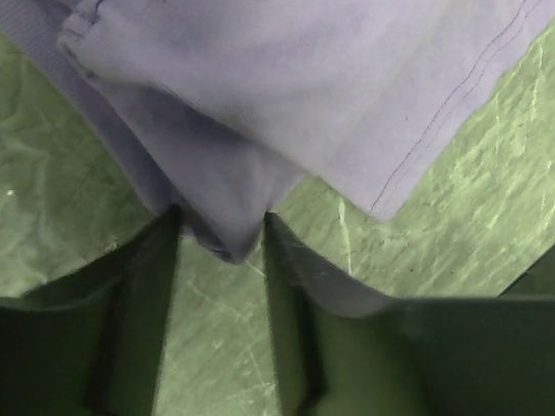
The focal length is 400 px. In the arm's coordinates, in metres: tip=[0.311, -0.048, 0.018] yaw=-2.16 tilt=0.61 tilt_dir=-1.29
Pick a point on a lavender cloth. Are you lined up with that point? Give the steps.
Lavender cloth: at (238, 59)
Going straight down, the gripper lands at: (219, 219)
Offset right in the image ≈ 0.003 m
Offset up in the image ≈ 0.059 m
Image right, in the arm's axes = (cos(yaw), sin(yaw)) = (cos(-2.16), sin(-2.16)) = (-0.556, -0.831)
Image up, in the arm's axes = (-sin(yaw), cos(yaw)) = (0.831, -0.556)
Move = offset right * image right + offset up * image up = 0.003 * (-0.556, -0.831) + 0.059 * (0.831, -0.556) = (0.047, -0.035) m
Target = tip + move = (0.311, -0.048) + (0.047, -0.035) = (0.358, -0.083) m
Length of the move = sqrt(0.047^2 + (-0.035)^2) = 0.059 m
Lined up (within 0.02 m)? 0.059 >= 0.02, so no
